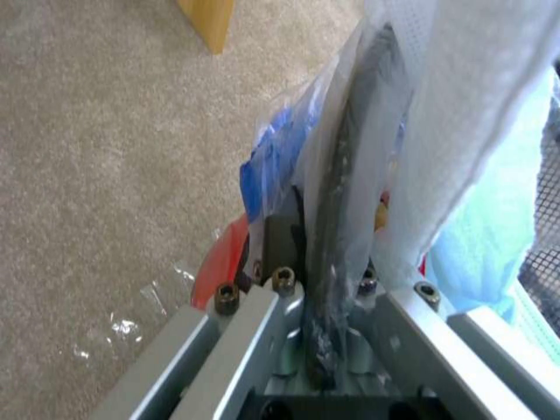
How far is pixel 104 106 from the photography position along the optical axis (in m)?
0.462

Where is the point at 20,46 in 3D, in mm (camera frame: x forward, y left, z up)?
(442, 402, 188)

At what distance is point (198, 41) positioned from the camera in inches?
24.28

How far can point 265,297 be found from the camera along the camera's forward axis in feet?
0.273

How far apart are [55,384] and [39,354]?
3.0cm

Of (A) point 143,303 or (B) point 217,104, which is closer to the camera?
(A) point 143,303

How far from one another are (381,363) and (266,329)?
39 mm

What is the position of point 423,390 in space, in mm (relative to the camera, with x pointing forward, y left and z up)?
(71, -36, -34)

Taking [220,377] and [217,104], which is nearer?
[220,377]

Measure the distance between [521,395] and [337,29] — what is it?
0.967m

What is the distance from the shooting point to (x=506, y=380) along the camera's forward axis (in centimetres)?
6.6

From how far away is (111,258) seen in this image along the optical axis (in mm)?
380

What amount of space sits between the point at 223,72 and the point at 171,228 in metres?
0.304

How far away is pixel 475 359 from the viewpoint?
6.4 cm

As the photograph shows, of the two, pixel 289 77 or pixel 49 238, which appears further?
pixel 289 77

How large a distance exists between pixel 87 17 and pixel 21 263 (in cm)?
36.0

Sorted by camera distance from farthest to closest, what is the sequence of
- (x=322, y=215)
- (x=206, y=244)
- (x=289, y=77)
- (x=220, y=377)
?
(x=289, y=77) → (x=206, y=244) → (x=322, y=215) → (x=220, y=377)

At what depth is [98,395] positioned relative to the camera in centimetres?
31.9

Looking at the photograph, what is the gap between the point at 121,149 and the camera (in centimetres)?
44.5

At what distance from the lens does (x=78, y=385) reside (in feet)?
1.040

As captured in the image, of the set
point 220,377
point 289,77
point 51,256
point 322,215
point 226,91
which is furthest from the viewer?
point 289,77

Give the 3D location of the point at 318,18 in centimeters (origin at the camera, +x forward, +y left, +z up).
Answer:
(87.9, -12.2, 43.8)

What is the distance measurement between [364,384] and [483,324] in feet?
0.130
